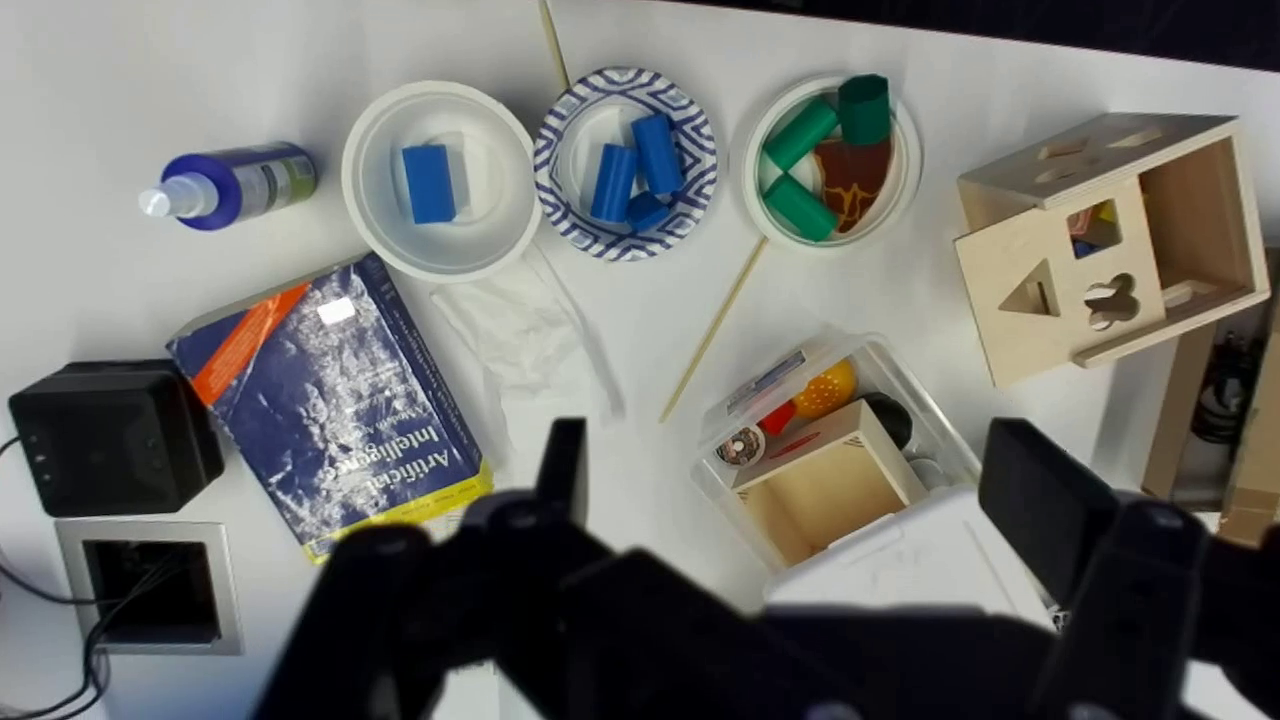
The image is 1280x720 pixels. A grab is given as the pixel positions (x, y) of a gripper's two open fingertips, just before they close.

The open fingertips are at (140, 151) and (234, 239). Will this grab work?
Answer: Yes

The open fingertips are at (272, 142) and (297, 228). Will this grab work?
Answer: No

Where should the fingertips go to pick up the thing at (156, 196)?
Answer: [[180, 151], [207, 243]]

